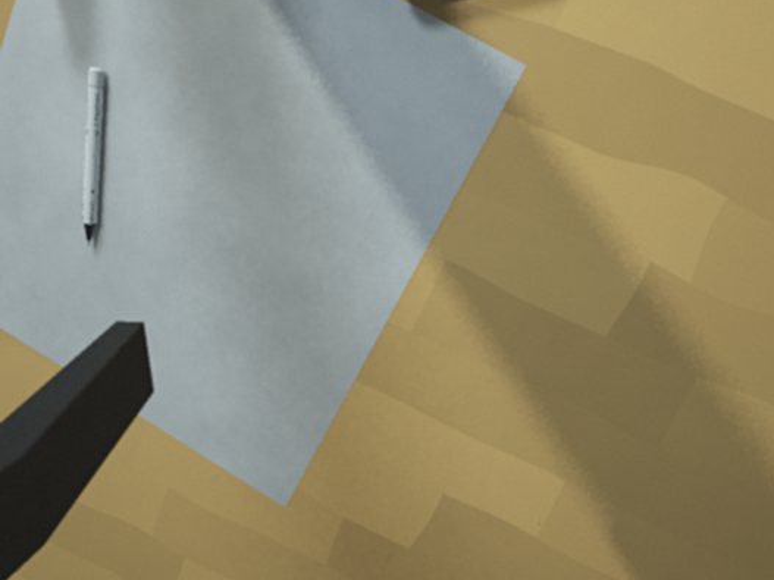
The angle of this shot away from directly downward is 22°.
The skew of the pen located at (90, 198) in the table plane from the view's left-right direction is 81°.
